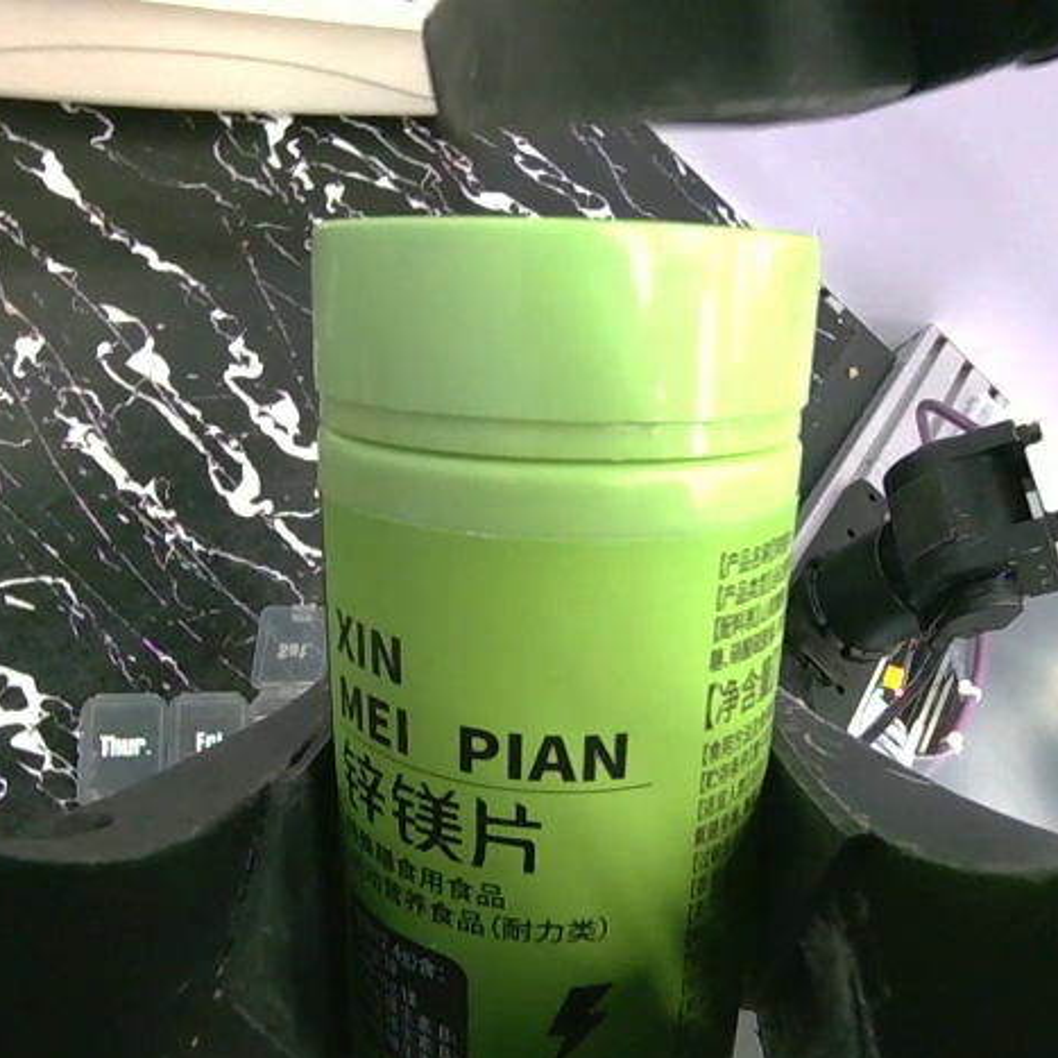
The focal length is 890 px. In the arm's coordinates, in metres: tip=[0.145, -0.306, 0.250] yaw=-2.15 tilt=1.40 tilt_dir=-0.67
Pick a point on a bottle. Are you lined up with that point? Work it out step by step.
Bottle: pixel (558, 451)
Going straight down, the gripper lands at: (282, 873)
Gap right in the picture ≈ -0.035 m (measured in the arm's xy plane; from this camera angle, the point appears right of the landing spot)
Gap up in the picture ≈ -0.016 m (measured in the arm's xy plane; from this camera angle, the point appears above the landing spot)
Picture right, in the arm's axes = (cos(yaw), sin(yaw)) = (cos(-2.15), sin(-2.15)) = (-0.547, -0.837)
Picture up, in the arm's axes = (-sin(yaw), cos(yaw)) = (0.837, -0.547)
Move = gap right * picture right + gap up * picture up = -0.035 * (-0.547, -0.837) + (-0.016) * (0.837, -0.547) = (0.006, 0.038) m
New position = tip + move = (0.145, -0.306) + (0.006, 0.038) = (0.151, -0.268) m
Distance to move = sqrt(0.006^2 + 0.038^2) = 0.038 m
Lined up (within 0.02 m)? 0.038 >= 0.02, so no
